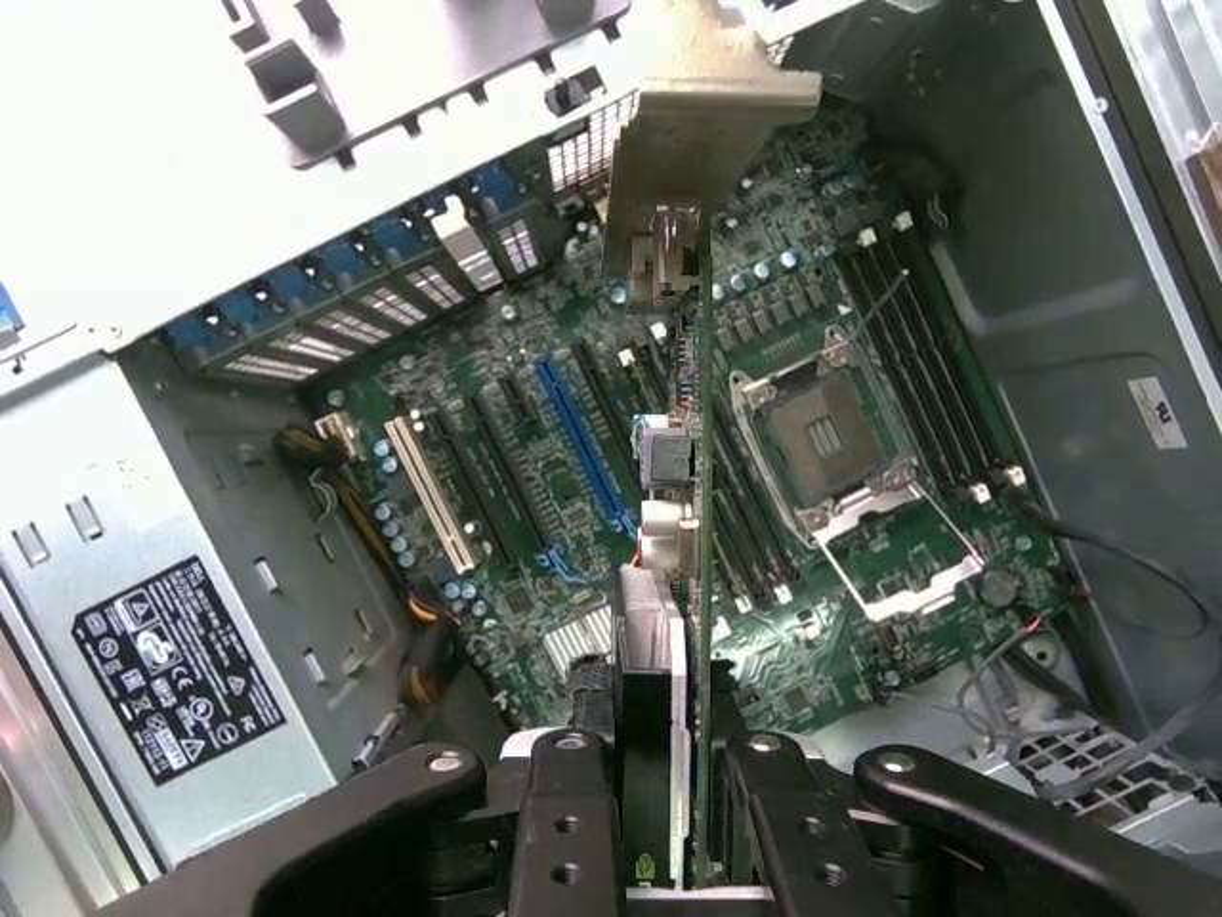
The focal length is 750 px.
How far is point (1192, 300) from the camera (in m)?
0.25
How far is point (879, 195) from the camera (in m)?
0.39
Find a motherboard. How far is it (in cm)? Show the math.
Pixel: (871, 558)
Opposite edges: (572, 237), (834, 721)
Apparent span = sqrt((834 - 572)^2 + (721 - 237)^2) = 550 px
Physical span ≈ 29.2 cm
Depth = focal length * physical span / apparent span = 750 * 29.2 / 550 = 39.8 cm
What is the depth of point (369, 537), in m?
0.38
